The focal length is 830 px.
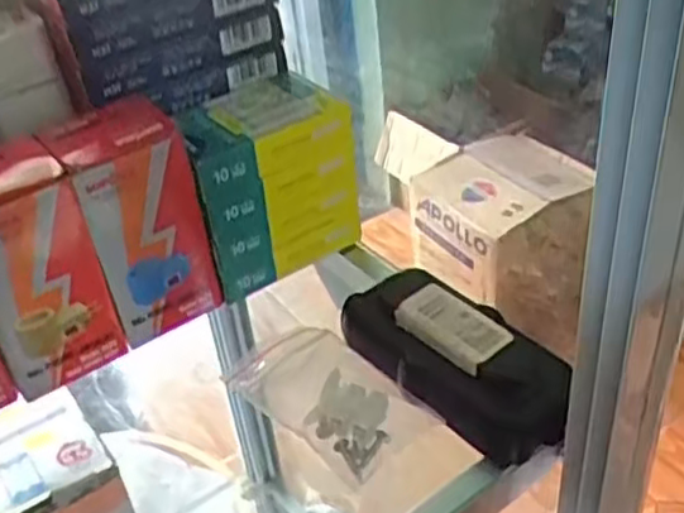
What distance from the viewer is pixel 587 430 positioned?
35.7 cm

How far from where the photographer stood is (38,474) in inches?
20.61

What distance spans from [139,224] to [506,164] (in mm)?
1163

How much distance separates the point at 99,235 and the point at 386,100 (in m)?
1.32

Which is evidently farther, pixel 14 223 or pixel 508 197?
pixel 508 197

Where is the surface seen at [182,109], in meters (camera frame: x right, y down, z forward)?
(-0.075, -0.069, 0.392)

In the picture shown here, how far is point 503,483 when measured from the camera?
1.047 ft

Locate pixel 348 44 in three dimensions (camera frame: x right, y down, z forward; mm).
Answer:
(12, -399, 1566)

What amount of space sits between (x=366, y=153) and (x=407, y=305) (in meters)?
1.37

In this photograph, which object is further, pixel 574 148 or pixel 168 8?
pixel 574 148

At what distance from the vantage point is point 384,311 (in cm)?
36.2

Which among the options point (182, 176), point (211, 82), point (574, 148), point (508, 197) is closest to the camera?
point (182, 176)

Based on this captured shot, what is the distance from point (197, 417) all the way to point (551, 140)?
76.1 centimetres

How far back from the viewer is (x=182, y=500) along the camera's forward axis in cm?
95.4

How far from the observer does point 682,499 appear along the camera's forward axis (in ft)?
3.80

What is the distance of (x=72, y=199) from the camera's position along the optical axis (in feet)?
1.09

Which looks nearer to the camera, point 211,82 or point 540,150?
point 211,82

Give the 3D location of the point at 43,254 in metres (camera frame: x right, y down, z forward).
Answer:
(-0.119, -0.001, 0.335)

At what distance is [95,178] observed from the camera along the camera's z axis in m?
0.33

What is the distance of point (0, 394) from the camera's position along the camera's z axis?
1.174 ft

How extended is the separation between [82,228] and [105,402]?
0.95 metres

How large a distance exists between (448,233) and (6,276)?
3.592 feet

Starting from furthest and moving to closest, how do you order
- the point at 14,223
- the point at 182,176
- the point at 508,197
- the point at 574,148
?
the point at 574,148 > the point at 508,197 > the point at 182,176 > the point at 14,223
